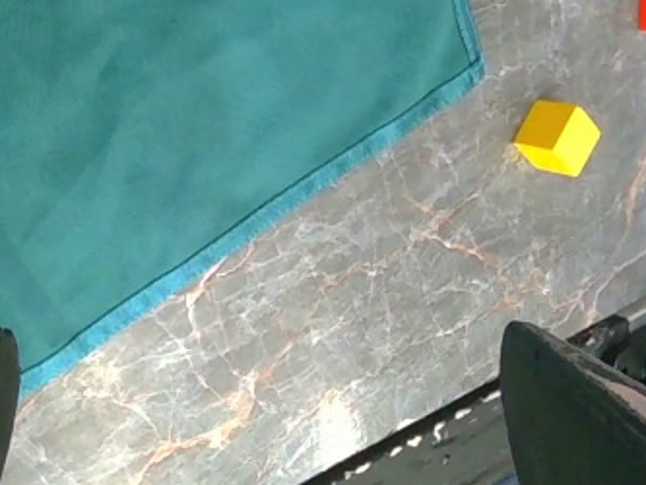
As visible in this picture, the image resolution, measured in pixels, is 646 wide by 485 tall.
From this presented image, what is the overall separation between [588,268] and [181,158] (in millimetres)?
269

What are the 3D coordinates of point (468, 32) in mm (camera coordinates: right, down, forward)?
(64, -94, 378)

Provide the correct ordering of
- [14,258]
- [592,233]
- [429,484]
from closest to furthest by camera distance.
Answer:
[14,258] < [429,484] < [592,233]

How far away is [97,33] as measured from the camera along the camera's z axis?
0.907 ft

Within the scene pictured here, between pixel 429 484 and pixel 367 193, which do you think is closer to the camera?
pixel 367 193

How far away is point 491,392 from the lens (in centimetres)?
45.8

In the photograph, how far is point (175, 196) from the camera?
0.310 metres

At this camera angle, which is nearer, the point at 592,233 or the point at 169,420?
the point at 169,420

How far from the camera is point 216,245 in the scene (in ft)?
1.067

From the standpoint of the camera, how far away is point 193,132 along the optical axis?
12.09 inches

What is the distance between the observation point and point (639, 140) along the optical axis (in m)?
0.480

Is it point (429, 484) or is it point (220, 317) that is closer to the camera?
point (220, 317)

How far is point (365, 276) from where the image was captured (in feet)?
1.246

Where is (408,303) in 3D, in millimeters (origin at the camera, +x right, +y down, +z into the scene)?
(39, 29, 401)

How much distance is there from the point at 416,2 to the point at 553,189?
5.50 inches

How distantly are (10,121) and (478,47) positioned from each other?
21.2 centimetres

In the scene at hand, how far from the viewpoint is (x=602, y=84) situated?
44.8 centimetres

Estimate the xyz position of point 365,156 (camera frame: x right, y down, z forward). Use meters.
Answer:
(0.017, -0.037, 0.359)

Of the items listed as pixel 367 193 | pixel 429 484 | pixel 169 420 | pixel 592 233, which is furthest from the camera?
pixel 592 233

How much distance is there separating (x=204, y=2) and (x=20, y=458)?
0.178 meters

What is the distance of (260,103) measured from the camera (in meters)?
0.322

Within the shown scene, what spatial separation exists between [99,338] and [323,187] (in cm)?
11.0

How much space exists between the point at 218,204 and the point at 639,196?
11.05 inches
